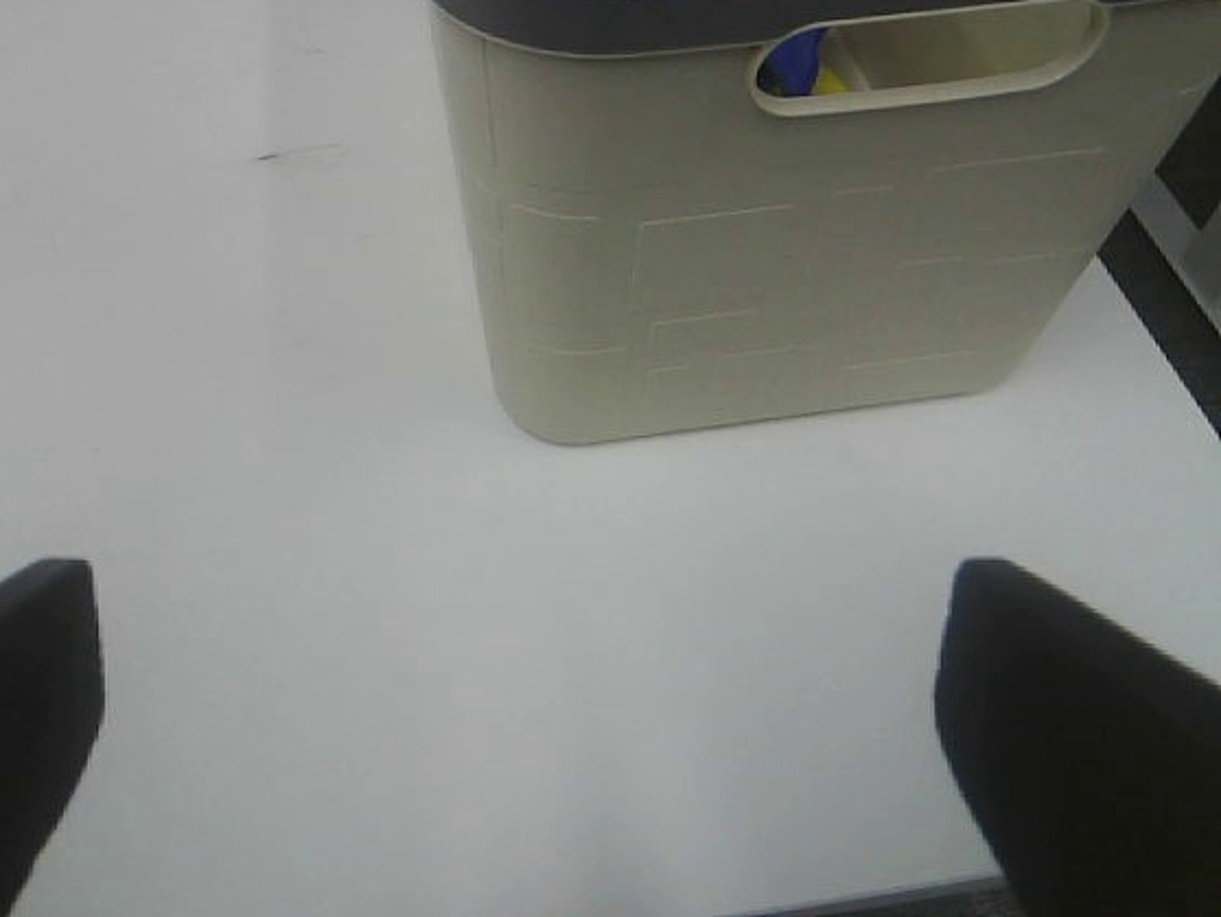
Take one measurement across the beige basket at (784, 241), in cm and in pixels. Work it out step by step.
Actual size ≈ 21.7 cm
Opposite edges: (454, 155), (1160, 155)
Size in pixels = 1160 - 454 = 706 px
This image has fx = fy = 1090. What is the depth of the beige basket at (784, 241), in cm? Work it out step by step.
Distance = focal length · actual size / size in pixels = 1090 · 21.7 / 706 = 33.5 cm
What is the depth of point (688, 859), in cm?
34.1
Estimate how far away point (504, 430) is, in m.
0.444
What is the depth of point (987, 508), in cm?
42.1
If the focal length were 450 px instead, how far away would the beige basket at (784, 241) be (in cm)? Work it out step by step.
Distance = focal length · actual size / size in pixels = 450 · 21.7 / 706 = 13.8 cm
